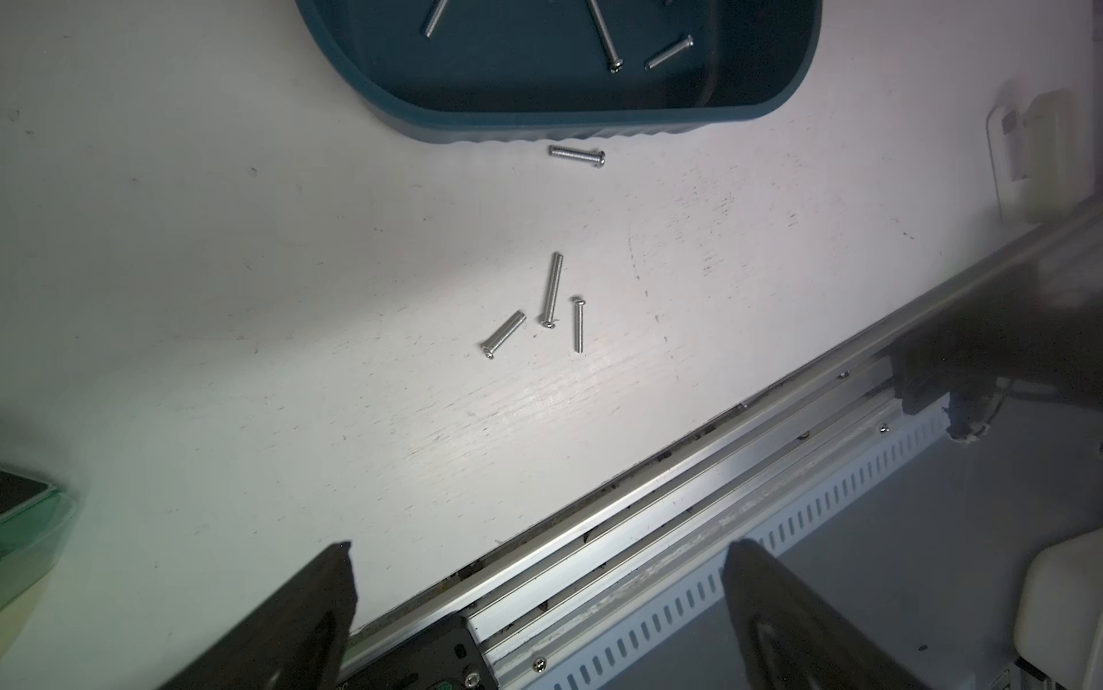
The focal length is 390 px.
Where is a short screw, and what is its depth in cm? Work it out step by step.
Location: (592, 156)
Edges: (549, 153), (604, 159)
Size in pixels = sqrt((604 - 549)**2 + (159 - 153)**2) = 55 px
Physical size ~ 3.4 cm
Distance = focal length * physical size / size in pixels = 390 * 3.4 / 55 = 24.1 cm
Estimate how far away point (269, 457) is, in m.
0.208
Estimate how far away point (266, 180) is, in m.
0.191
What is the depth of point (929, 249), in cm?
34.7
